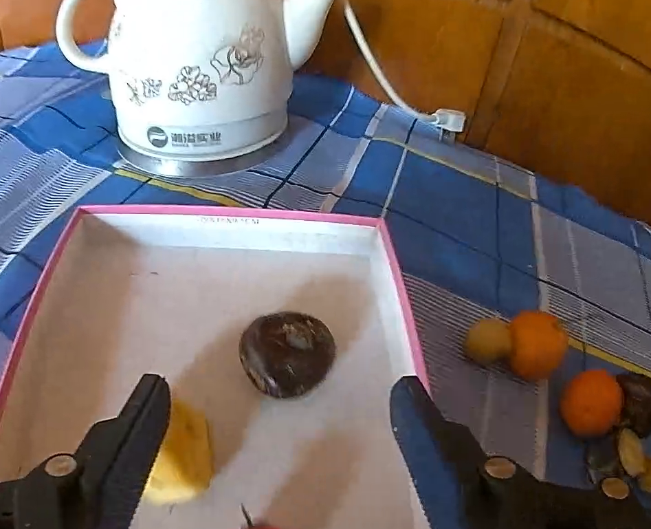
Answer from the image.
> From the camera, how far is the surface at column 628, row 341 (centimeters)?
The surface at column 628, row 341 sits about 27.0 centimeters away.
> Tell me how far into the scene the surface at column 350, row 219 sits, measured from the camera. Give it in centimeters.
The depth is 24.9 centimeters.
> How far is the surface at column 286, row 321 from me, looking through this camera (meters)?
About 0.197 meters.
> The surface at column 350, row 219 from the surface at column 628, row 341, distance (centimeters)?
Estimated: 24.6 centimeters.
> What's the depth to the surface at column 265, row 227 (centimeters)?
It's about 24.8 centimeters away.
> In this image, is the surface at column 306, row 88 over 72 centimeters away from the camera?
Nope
